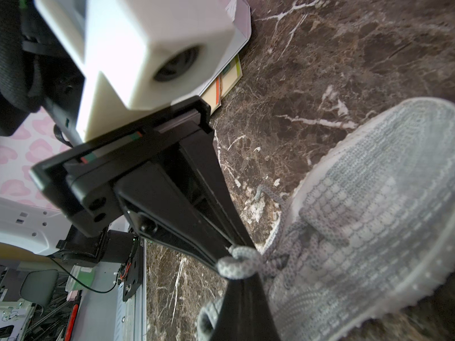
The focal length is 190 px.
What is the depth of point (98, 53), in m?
0.064
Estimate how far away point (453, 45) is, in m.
0.139
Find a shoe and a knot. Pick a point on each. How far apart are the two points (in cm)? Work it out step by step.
Shoe: pixel (370, 238), depth ≈ 10.1 cm
Knot: pixel (238, 266), depth ≈ 8.2 cm
Offset in the image plane ≈ 7.0 cm
Depth offset = 10.1 − 8.2 = 1.9 cm
Straight-line distance = √(offset in the image plane² + depth offset²) = √(7.0² + 1.9²) = 7.3 cm
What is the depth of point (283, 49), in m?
0.295
